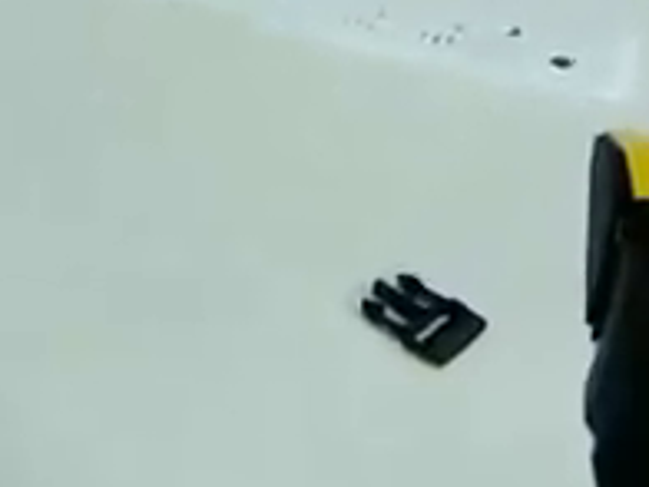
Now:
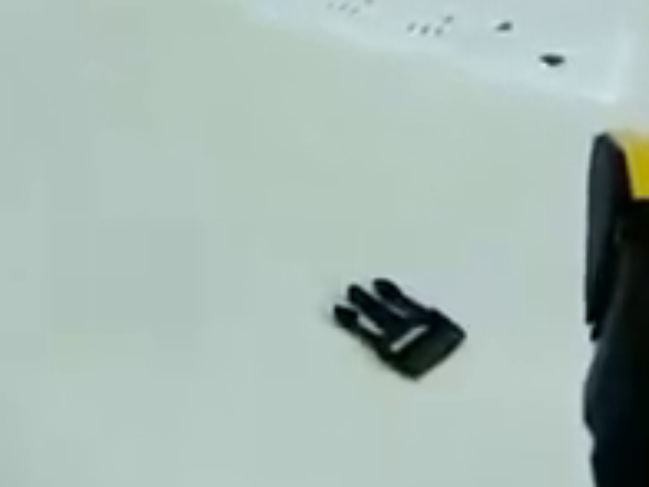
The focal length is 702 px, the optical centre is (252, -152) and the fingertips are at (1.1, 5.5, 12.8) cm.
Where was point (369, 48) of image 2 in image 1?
[380, 57]
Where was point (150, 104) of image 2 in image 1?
[168, 120]
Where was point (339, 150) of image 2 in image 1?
[354, 155]
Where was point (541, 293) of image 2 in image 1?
[552, 283]
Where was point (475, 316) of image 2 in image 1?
[489, 306]
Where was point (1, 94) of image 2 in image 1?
[14, 115]
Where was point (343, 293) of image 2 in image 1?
[368, 287]
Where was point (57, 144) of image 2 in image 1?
[78, 161]
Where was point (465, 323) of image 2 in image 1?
[483, 312]
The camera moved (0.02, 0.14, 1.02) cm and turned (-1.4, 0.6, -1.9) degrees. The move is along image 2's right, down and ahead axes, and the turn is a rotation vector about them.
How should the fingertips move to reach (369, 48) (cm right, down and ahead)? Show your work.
Match in image 1: (380, 57)
Lens distortion: small
Corrected for the turn = (380, 57) rotated by (1.4, -0.6, 1.9) degrees = (365, 42)
Shift in y = 42 - 48 = -6 px, too small to triangulate
Depth ~ 31.6 cm
Right of the camera ~ 5.5 cm
Down from the camera ~ 9.4 cm
Offset = (right, down, depth) - fingertips = (5.5, 9.4, 31.6) - (1.1, 5.5, 12.8) = (4.4, 3.9, 18.8) cm
Would the fingertips close on that exact spot? no
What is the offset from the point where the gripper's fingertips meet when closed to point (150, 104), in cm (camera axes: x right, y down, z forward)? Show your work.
Match in image 1: (168, 120)
Lens distortion: too large to triangulate
Depth ~ 27.1 cm
Right of the camera ~ -4.2 cm
Down from the camera ~ 10.5 cm
Offset = (right, down, depth) - fingertips = (-4.2, 10.5, 27.1) - (1.1, 5.5, 12.8) = (-5.3, 5.0, 14.3) cm
Would the fingertips close on that exact spot? no
